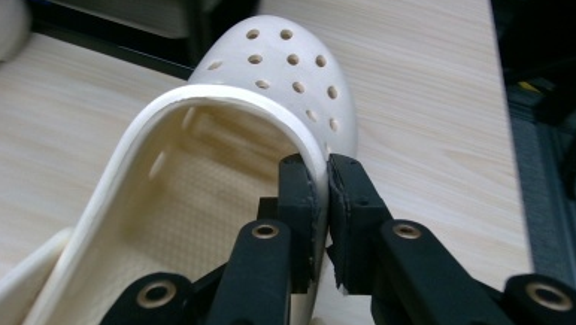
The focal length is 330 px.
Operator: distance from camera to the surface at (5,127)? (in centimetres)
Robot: Roughly 22.1cm from the viewpoint.
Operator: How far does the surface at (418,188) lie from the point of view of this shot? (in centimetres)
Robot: 23.4cm.
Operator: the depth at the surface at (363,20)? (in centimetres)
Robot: Roughly 35.6cm from the viewpoint.
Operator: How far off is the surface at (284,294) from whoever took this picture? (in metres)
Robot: Maybe 0.054m.
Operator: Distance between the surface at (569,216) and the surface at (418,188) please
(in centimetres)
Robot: That's roughly 118.3cm.
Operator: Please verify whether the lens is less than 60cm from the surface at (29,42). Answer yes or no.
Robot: Yes
